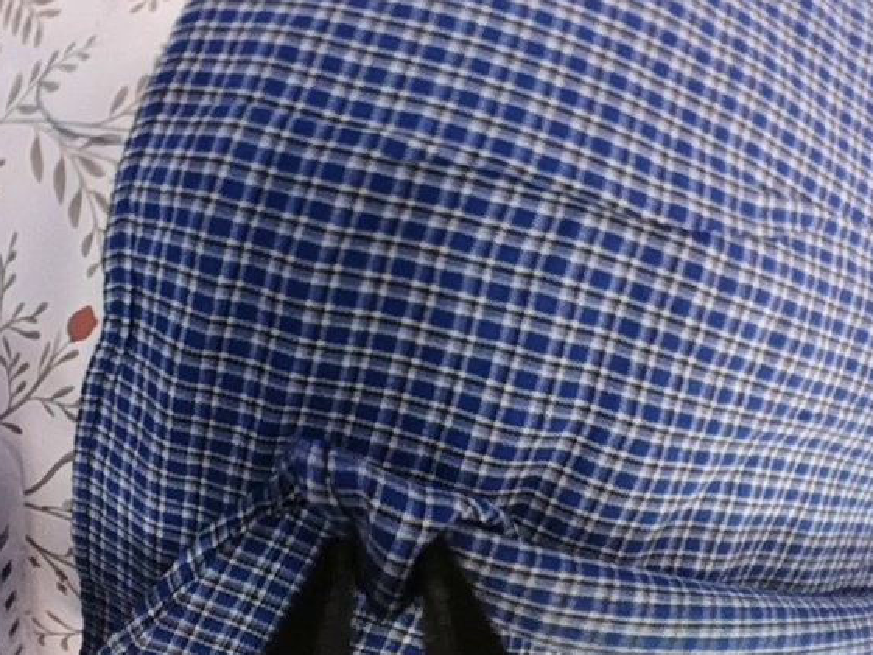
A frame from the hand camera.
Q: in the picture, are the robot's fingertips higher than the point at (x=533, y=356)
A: No.
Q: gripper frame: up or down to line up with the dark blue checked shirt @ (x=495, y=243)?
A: Up.
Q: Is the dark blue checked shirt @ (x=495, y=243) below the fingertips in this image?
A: No.
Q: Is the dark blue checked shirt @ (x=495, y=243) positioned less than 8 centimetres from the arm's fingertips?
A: Yes.
